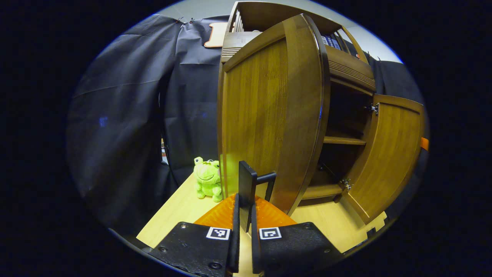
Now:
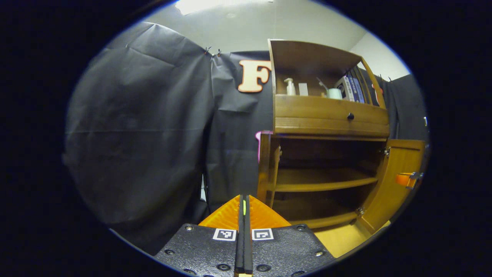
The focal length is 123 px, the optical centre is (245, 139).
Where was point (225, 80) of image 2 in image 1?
[191, 40]
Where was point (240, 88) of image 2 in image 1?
[205, 44]
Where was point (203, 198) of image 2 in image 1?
[165, 161]
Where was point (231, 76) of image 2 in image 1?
[198, 36]
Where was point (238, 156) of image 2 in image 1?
[199, 109]
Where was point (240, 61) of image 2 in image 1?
[210, 24]
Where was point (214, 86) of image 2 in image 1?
[179, 45]
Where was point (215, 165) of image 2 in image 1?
[174, 119]
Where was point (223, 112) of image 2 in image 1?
[185, 66]
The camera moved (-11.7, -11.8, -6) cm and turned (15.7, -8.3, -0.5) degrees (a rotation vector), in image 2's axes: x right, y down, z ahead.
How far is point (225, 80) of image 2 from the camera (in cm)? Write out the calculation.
In image 1: (191, 40)
Lens distortion: too large to triangulate
Estimated depth ≈ 75.4 cm
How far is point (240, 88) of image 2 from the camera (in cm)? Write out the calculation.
In image 1: (205, 44)
Lens distortion: too large to triangulate
Estimated depth ≈ 78.5 cm
